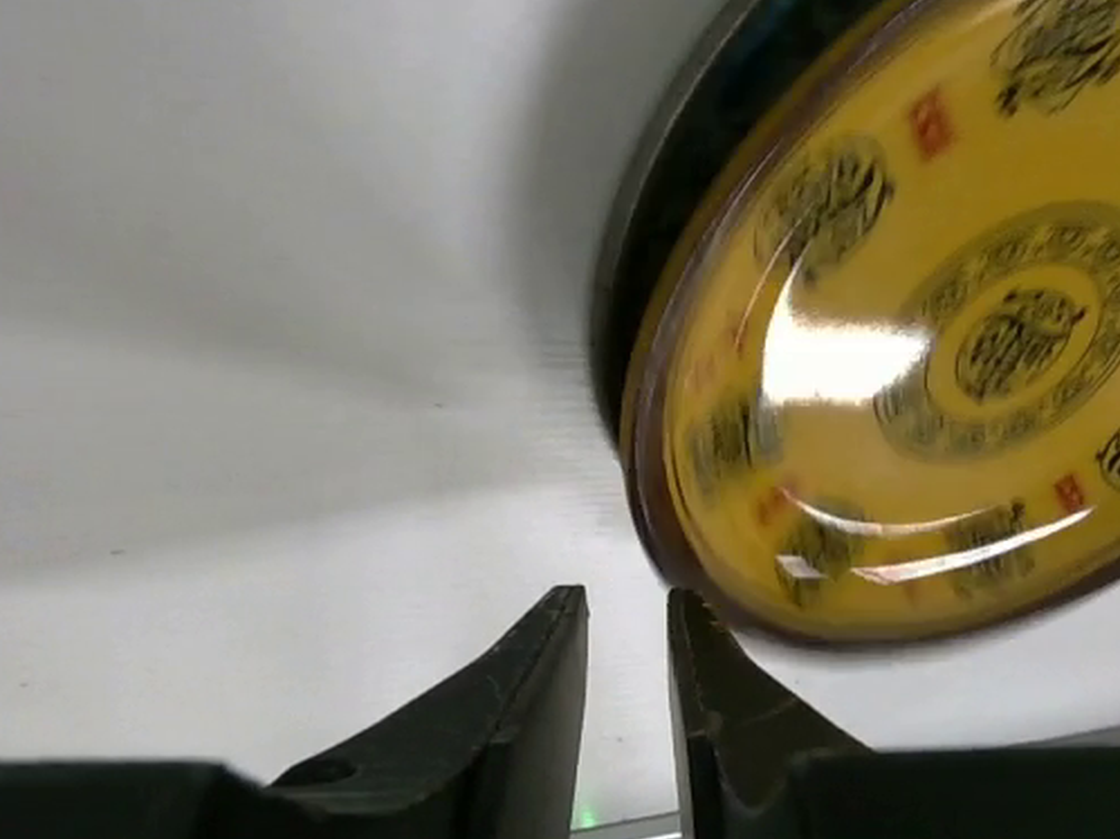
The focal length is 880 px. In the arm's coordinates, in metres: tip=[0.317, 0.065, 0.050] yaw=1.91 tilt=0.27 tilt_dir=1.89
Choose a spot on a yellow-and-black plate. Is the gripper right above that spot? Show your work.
Yellow-and-black plate: pixel (1004, 303)
Going straight down, the gripper lands at: (575, 454)
Error right in the image ≈ 0.073 m
Error up in the image ≈ 0.033 m
Image right, in the arm's axes = (cos(yaw), sin(yaw)) = (cos(1.91), sin(1.91)) = (-0.333, 0.943)
Image up, in the arm's axes = (-sin(yaw), cos(yaw)) = (-0.943, -0.333)
Move = error right × image right + error up × image up = 0.073 × (-0.333, 0.943) + 0.033 × (-0.943, -0.333) = (-0.055, 0.058) m
New position = tip + move = (0.317, 0.065) + (-0.055, 0.058) = (0.262, 0.123) m
Length of the move = √((-0.055)² + 0.058²) = 0.080 m
Lined up (within 0.02 m)? 0.080 ≥ 0.02, so no
